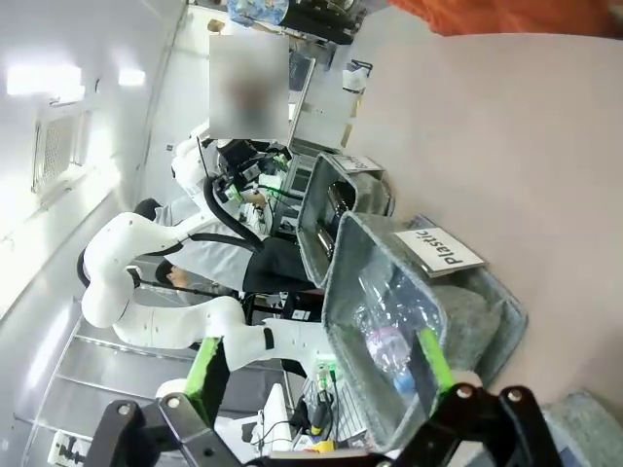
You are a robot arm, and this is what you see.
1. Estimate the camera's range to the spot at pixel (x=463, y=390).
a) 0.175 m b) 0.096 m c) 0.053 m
b
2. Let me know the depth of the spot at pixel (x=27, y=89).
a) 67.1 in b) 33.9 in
a
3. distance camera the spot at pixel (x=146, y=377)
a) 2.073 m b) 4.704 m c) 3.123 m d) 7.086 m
c
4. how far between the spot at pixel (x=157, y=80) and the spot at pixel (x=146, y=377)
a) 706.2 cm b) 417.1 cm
b
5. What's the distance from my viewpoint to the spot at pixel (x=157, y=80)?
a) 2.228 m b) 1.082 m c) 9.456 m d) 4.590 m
d
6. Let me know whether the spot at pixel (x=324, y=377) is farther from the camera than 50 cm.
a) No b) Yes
b
